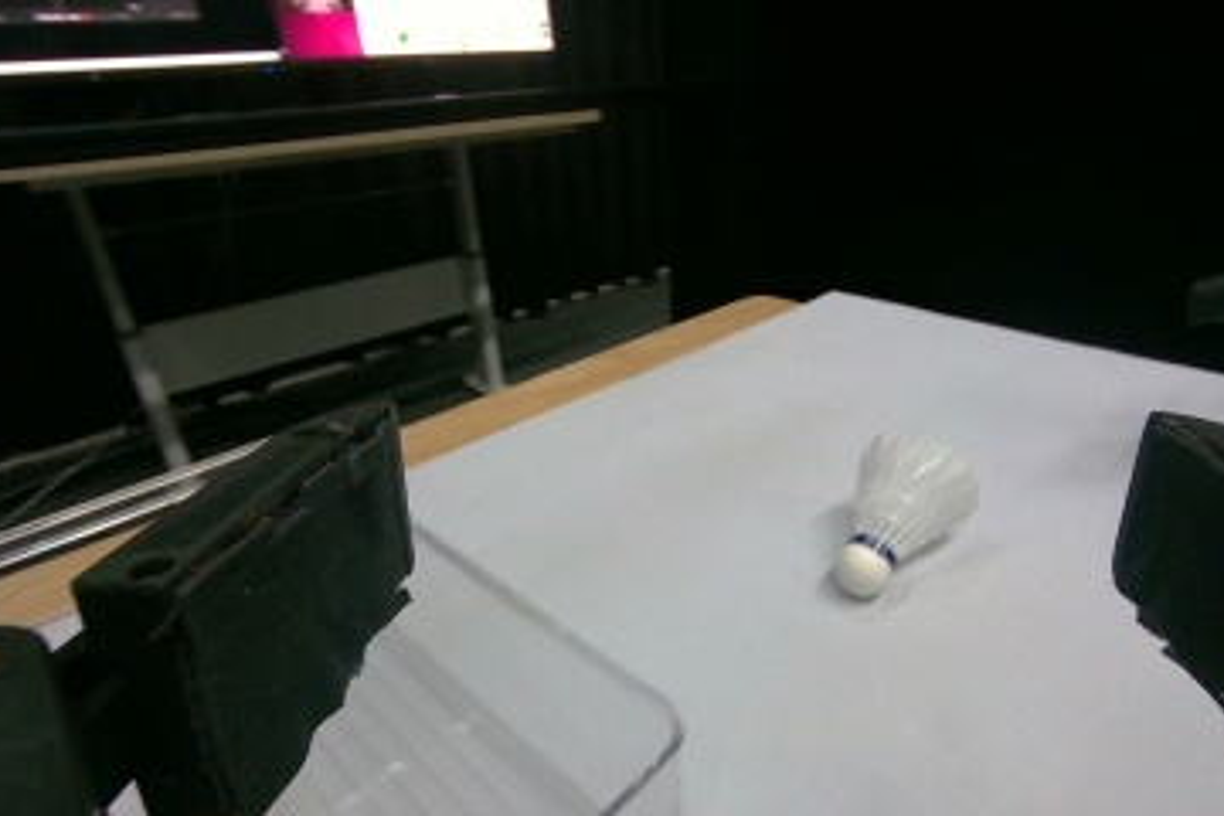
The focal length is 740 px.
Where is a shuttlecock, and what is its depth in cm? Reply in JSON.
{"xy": [899, 511], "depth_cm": 35.1}
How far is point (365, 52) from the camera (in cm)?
150.6
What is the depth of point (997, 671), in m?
0.304
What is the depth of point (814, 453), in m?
0.469
